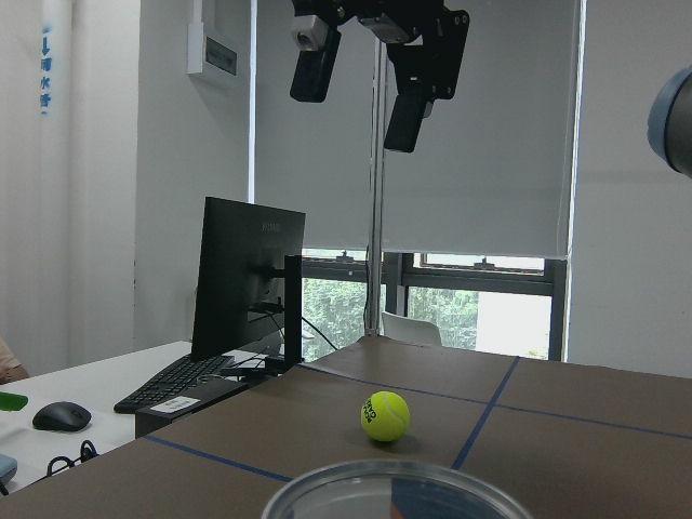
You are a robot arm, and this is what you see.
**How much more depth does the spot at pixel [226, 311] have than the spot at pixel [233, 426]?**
Subtracting the depth of the spot at pixel [233, 426] from that of the spot at pixel [226, 311] gives 0.29 meters.

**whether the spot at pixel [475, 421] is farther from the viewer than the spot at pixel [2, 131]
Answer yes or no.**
No.

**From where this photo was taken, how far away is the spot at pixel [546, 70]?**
The spot at pixel [546, 70] appears at a camera distance of 2.27 meters.

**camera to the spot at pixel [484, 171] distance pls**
The camera sees the spot at pixel [484, 171] at a depth of 2.39 meters.

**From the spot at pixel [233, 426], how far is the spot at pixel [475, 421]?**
The distance separating the spot at pixel [233, 426] and the spot at pixel [475, 421] is roughly 0.37 meters.

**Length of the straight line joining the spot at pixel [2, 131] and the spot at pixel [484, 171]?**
The 3D distance between the spot at pixel [2, 131] and the spot at pixel [484, 171] comes to 2.20 meters.

